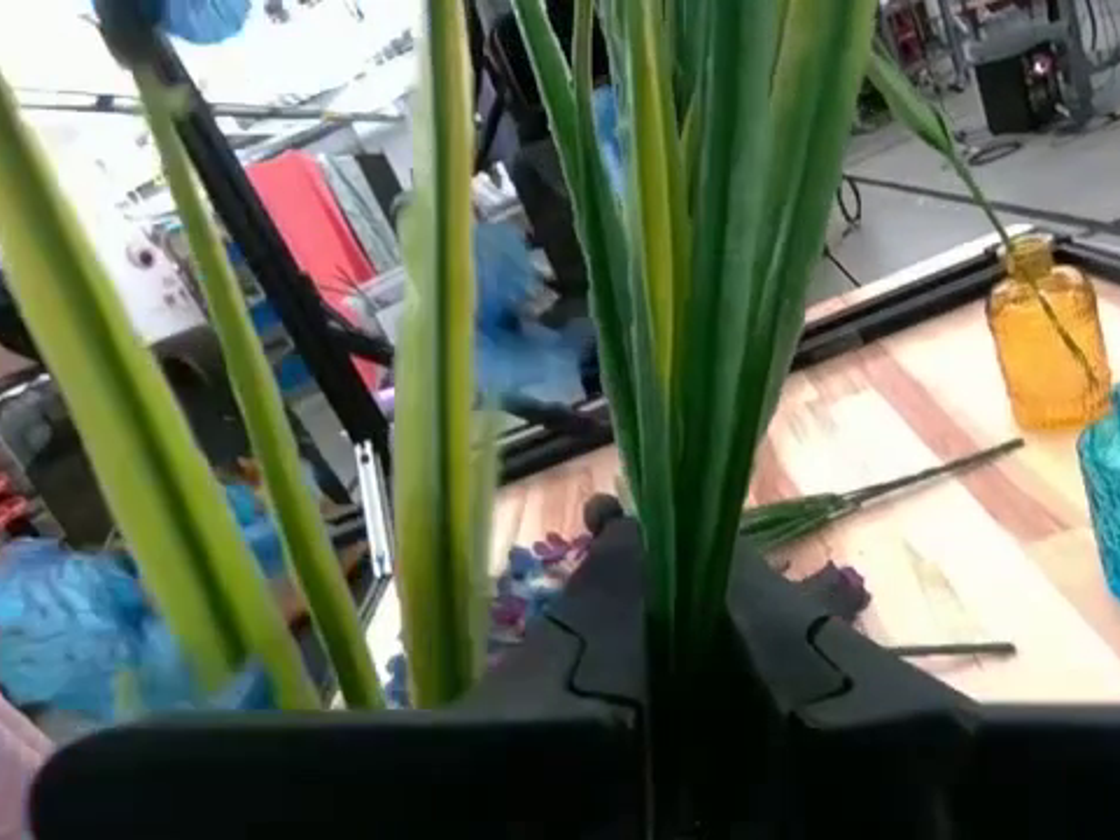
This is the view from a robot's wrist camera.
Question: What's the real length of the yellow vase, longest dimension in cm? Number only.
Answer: 13.2

